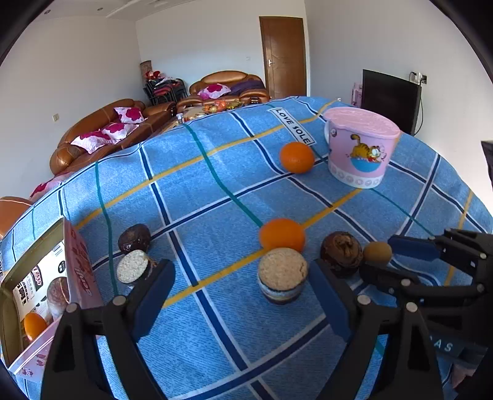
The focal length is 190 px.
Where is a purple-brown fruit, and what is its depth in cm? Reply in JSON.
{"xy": [136, 238], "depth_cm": 15.7}
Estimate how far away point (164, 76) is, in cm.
297.8
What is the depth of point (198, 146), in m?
0.246
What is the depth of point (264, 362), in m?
0.093
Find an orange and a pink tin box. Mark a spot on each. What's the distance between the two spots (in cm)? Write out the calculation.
Orange: at (279, 232), depth ≈ 14.3 cm
Pink tin box: at (362, 139), depth ≈ 16.3 cm
Offset in the image plane ≈ 13.8 cm
Depth offset = 16.3 - 14.3 = 2.0 cm
Distance = sqrt(offset in the image plane^2 + depth offset^2) = sqrt(13.8^2 + 2.0^2) = 13.9 cm
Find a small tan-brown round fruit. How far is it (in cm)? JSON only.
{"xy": [377, 253], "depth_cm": 12.1}
